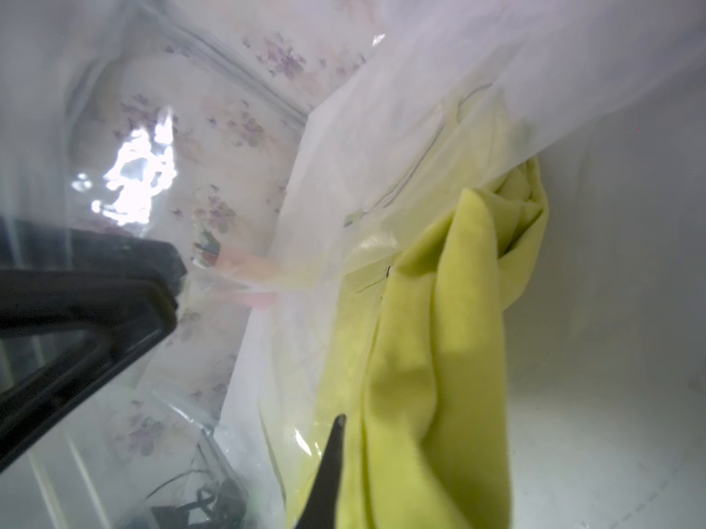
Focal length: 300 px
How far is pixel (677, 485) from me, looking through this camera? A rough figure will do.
0.13 m
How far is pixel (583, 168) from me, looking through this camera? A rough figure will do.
0.20 m
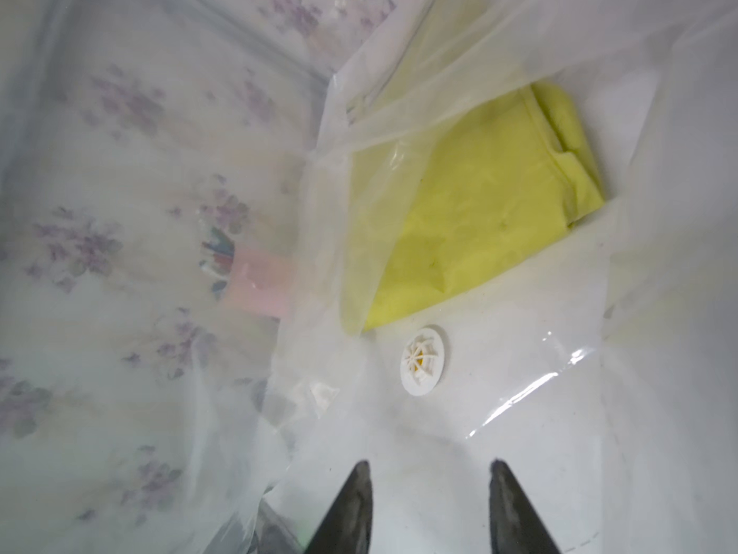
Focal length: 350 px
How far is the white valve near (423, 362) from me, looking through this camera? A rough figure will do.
0.31 m
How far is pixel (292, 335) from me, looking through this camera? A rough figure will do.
0.59 m
